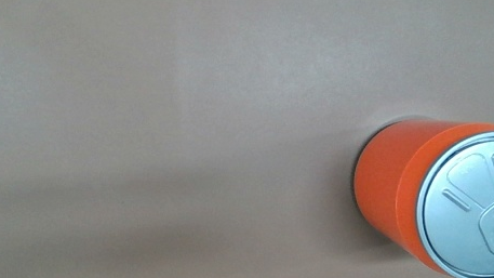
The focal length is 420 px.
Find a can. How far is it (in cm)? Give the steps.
Position in the image: (472, 197)
Edges: (436, 269), (489, 124)
Size in the image = sqrt((489 - 436)**2 + (269 - 124)**2) = 154 px
Physical size ~ 16.5 cm
Depth = focal length * physical size / size in the image = 420 * 16.5 / 154 = 45.0 cm
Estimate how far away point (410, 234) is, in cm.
46.3
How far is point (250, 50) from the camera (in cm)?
61.1
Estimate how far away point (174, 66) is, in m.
0.614
